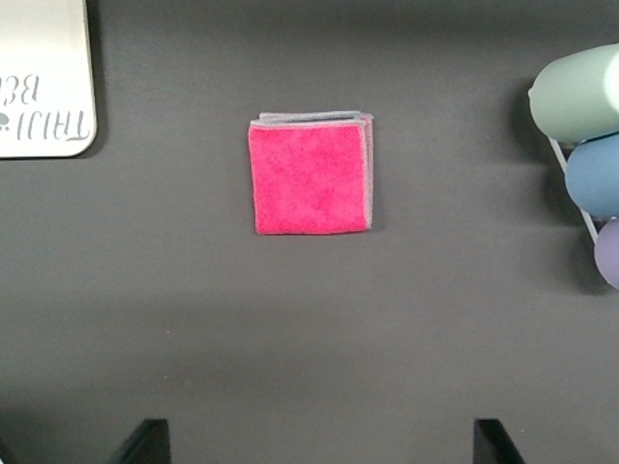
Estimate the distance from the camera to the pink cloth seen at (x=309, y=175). 53.0 centimetres
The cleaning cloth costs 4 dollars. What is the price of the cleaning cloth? 4 dollars
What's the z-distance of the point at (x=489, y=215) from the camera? 53.1 centimetres
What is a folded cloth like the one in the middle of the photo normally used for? Wiping and cleaning surfaces
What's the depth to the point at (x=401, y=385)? 56.0 centimetres
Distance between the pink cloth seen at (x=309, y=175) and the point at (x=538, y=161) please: 23.5 centimetres
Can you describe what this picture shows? A folded pink cloth lies on a dark grey surface, with part of a white object with lettering at the upper left, green, blue and purple rounded objects at the right edge, and two dark gripper tips at the bottom.
